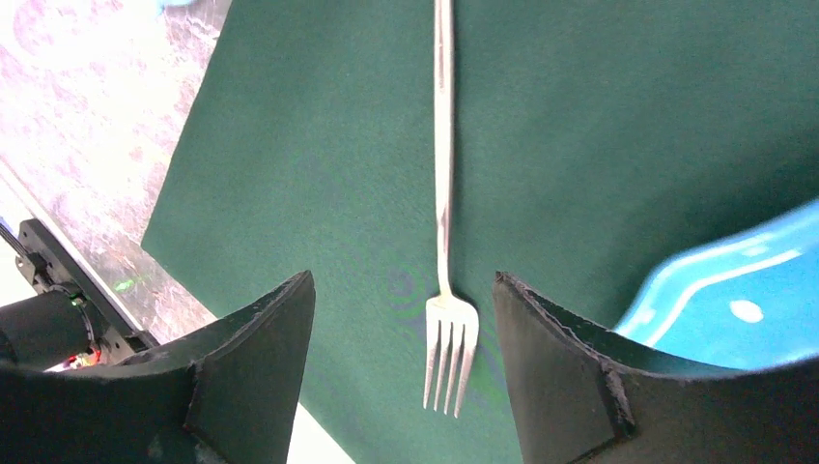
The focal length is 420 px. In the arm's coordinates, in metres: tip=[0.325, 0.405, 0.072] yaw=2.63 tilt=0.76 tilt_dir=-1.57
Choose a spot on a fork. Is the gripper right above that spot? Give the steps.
Fork: pixel (453, 328)
Going straight down, the gripper lands at: (451, 244)
Offset right in the picture ≈ 0.002 m
Offset up in the picture ≈ -0.044 m
Picture right, in the arm's axes = (cos(yaw), sin(yaw)) = (cos(2.63), sin(2.63)) = (-0.872, 0.490)
Picture up, in the arm's axes = (-sin(yaw), cos(yaw)) = (-0.490, -0.872)
Move = offset right · picture right + offset up · picture up = 0.002 · (-0.872, 0.490) + (-0.044) · (-0.490, -0.872) = (0.020, 0.039) m
Goal = tip + move = (0.325, 0.405) + (0.020, 0.039) = (0.345, 0.444) m
Length of the move = √(0.020² + 0.039²) = 0.044 m
Lined up (within 0.02 m)? 0.044 ≥ 0.02, so no
